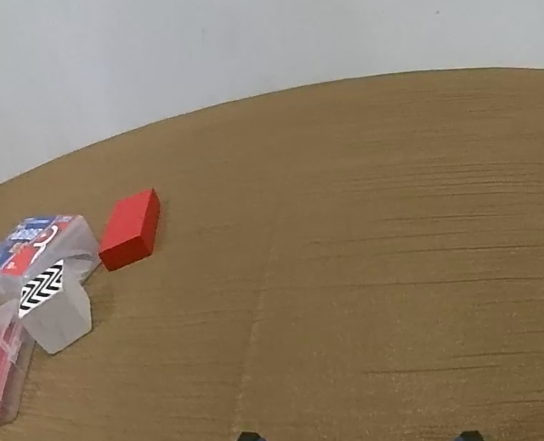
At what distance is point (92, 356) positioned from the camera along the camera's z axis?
198 millimetres

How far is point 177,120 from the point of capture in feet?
1.403

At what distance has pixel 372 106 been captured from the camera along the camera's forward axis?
0.317 m

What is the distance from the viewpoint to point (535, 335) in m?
0.136

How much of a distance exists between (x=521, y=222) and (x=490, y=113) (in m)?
0.121

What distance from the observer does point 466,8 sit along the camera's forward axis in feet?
1.033

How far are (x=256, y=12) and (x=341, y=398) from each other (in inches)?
13.19

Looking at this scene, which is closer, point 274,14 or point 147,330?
point 147,330

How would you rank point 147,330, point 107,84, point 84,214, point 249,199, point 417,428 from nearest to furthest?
point 417,428 < point 147,330 < point 249,199 < point 84,214 < point 107,84

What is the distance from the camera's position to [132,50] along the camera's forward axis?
0.403m

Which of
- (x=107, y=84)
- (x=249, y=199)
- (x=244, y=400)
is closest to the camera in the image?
(x=244, y=400)

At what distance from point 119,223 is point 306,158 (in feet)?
0.410

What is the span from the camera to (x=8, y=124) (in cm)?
48.1

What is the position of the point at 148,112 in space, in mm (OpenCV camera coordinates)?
(-133, -118, 445)

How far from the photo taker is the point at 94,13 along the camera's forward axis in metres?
0.381

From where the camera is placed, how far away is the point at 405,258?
186 millimetres

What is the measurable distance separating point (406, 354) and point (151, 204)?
190mm

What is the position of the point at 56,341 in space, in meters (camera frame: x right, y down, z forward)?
(-0.118, 0.056, 0.208)

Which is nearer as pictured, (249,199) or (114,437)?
(114,437)

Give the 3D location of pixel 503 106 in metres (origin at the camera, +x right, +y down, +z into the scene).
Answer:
(0.158, -0.090, 0.275)

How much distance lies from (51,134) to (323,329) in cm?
45.7

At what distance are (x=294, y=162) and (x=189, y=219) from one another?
74 millimetres

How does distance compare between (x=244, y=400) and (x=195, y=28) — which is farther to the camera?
(x=195, y=28)
